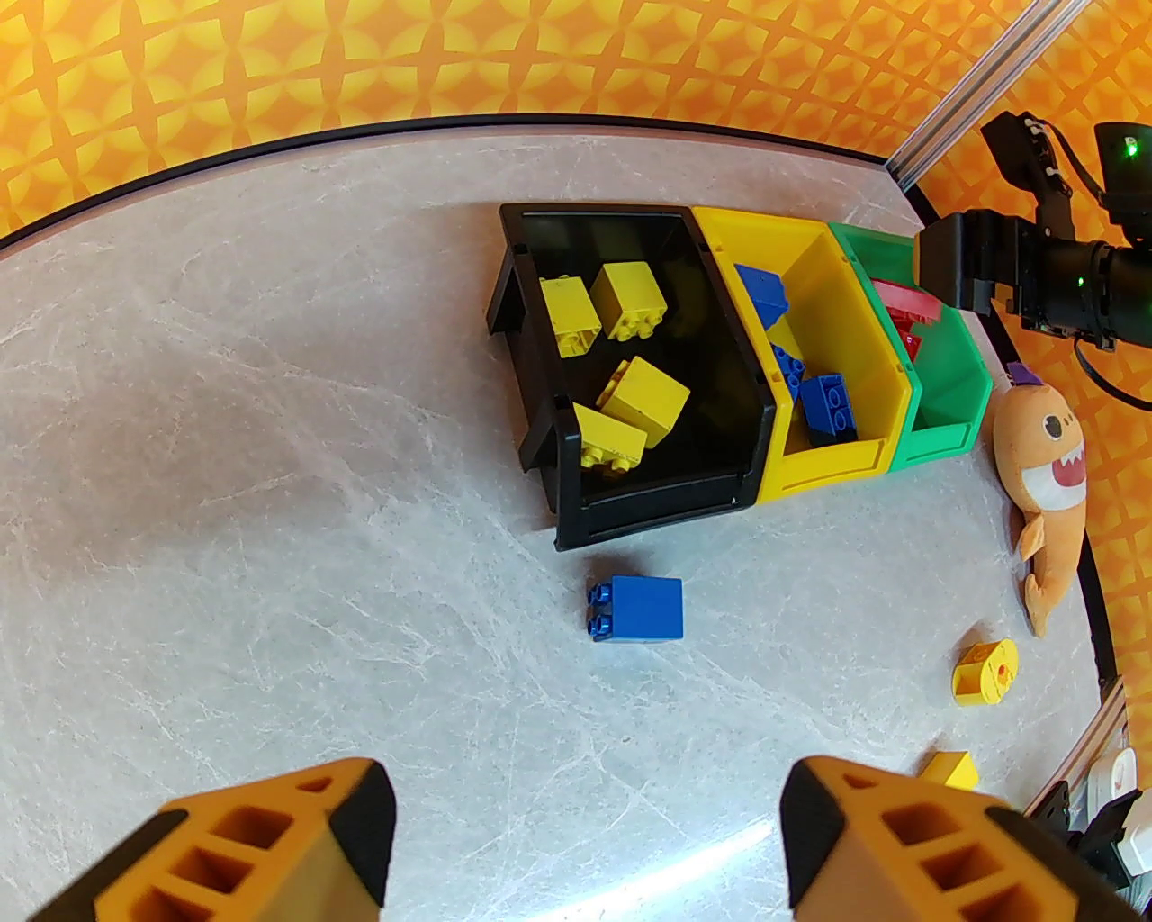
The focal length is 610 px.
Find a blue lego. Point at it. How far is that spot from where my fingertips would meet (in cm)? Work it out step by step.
Where the fingertips would meet: at (542, 763), depth: about 9.2 cm
Blue lego: at (635, 609), depth: about 29.7 cm
Ahead = object depth - fingertip depth = 29.7 - 9.2 = 20.5 cm
Right of the fingertips: about 3.6 cm
Down from the fingertips: about 1.6 cm
Straight-line distance = sqrt(ahead^2 + right^2 + down^2) = sqrt(20.5^2 + 3.6^2 + 1.6^2) = 20.9 cm
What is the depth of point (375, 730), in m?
0.272
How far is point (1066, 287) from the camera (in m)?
0.232
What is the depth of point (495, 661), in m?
0.300
